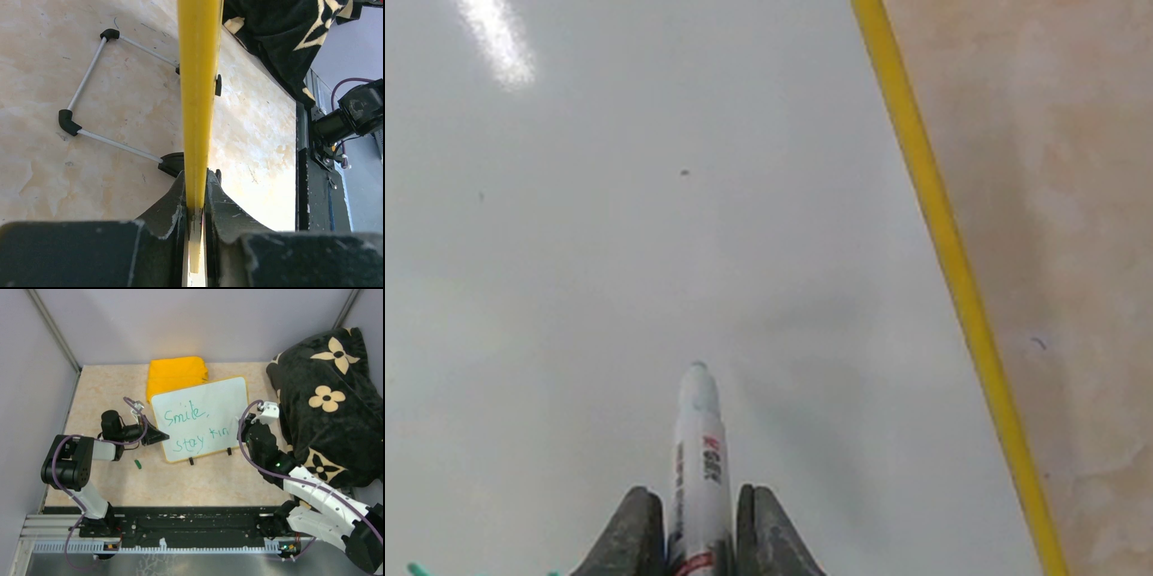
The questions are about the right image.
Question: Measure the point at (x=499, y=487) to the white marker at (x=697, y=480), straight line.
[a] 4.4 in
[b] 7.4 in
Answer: [a]

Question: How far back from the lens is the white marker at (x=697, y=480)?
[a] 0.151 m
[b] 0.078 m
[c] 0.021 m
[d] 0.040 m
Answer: [a]

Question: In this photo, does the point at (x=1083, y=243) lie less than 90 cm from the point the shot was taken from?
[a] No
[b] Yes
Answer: [b]

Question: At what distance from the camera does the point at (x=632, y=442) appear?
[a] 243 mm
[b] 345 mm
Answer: [a]

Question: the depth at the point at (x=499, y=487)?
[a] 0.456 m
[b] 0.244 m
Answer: [b]

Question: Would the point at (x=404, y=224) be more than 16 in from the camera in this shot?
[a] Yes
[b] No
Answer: [b]

